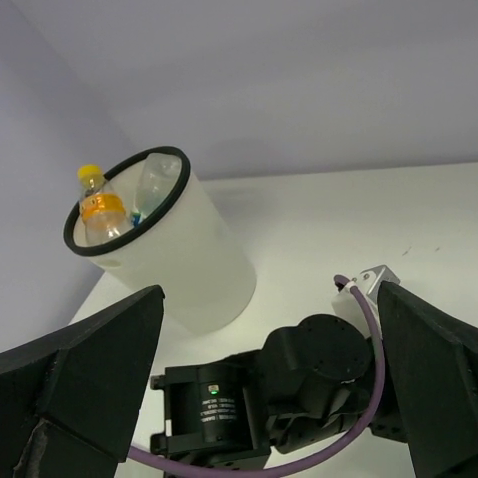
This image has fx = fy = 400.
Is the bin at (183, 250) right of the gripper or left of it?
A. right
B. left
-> B
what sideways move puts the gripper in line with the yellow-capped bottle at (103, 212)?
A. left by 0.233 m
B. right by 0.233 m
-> A
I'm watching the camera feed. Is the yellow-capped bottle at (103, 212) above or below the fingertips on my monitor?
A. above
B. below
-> A
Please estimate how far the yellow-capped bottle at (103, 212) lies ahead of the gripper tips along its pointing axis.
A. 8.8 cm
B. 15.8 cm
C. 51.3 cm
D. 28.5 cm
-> D
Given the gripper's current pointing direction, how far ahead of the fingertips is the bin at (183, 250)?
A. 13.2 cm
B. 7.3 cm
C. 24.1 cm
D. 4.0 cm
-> C
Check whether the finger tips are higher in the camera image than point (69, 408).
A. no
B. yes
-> B
